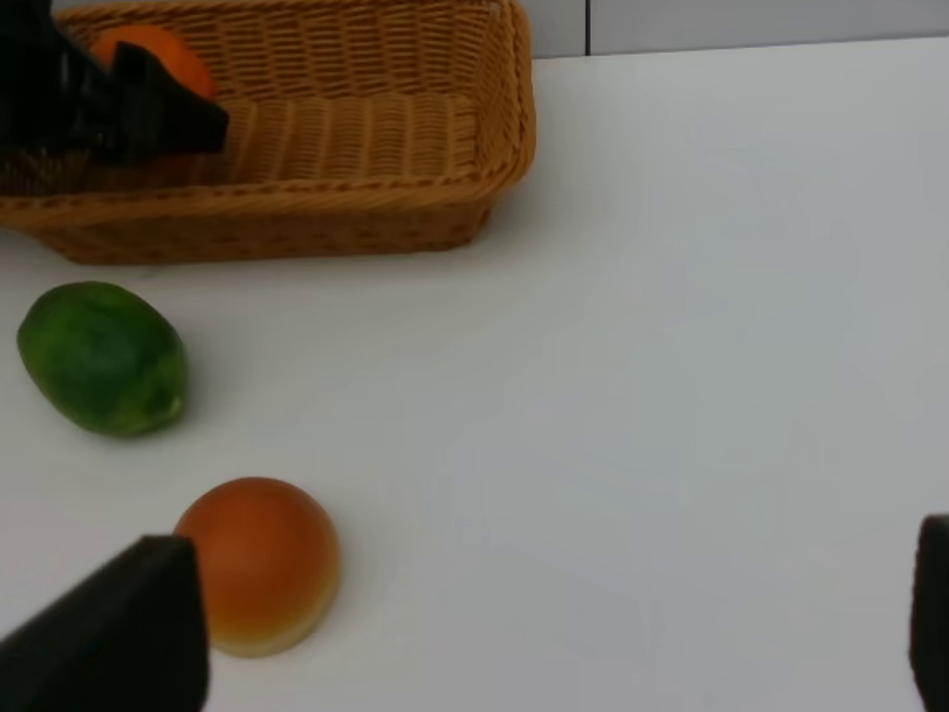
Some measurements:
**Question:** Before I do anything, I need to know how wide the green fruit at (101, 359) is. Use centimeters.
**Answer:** 8.2 cm

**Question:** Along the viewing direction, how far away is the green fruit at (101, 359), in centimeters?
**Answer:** 43.8 cm

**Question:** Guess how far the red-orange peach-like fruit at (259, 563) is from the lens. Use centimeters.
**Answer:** 37.5 cm

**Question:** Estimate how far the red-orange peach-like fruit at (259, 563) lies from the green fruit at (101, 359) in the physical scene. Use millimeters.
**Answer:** 129 mm

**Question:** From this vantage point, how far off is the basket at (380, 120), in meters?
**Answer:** 0.640 m

